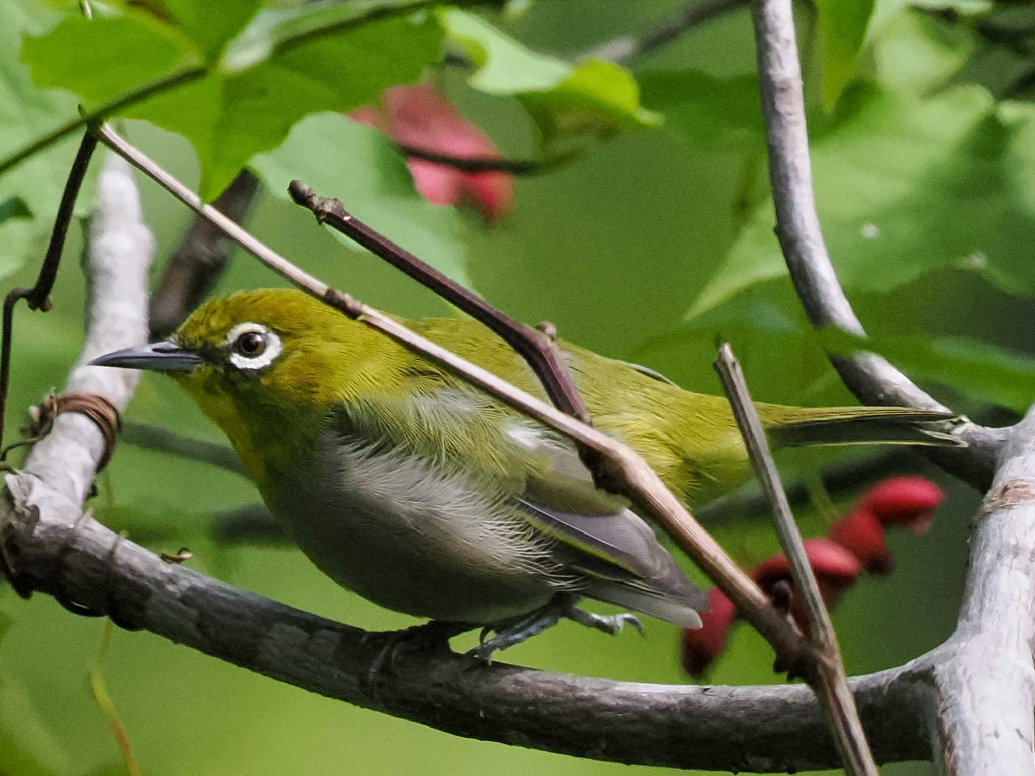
(1) How wide does the green bird measure? Answer in centimetres. Just the number.
Solution: 3.6
(2) Next: overall length of the green bird. Answer in centimetres. Just the number.
Solution: 10.7
(3) how far away is the green bird from the camera in this shot
Answer in centimetres. Just the number.
Solution: 20.9
